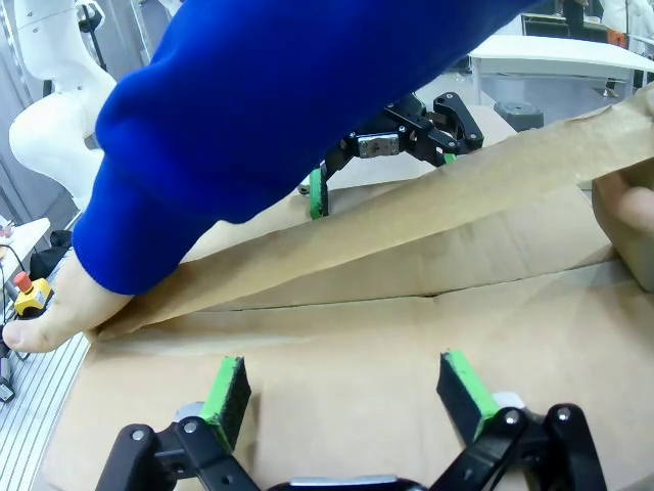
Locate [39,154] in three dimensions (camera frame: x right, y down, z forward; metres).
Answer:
(-0.455, -0.157, 0.441)

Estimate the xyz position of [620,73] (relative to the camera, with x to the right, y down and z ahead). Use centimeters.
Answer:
(118.3, -73.5, 102.3)

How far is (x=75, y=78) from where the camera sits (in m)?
0.484

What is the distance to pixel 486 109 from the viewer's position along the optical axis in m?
0.653

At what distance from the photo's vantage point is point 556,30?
4064 millimetres

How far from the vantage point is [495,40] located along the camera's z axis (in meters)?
1.309

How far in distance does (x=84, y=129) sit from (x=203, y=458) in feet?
2.066

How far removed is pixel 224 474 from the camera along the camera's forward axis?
0.079 m

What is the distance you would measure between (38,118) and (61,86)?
9.6 centimetres

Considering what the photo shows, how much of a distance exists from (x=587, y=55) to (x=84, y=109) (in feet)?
5.450

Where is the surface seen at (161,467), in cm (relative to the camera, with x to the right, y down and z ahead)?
(-4.8, 6.1, 8.6)

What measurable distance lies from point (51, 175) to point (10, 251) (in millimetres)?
421

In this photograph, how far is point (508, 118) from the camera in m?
1.622

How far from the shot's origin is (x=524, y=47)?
3.838 ft

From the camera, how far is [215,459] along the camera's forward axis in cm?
8.2

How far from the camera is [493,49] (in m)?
1.142
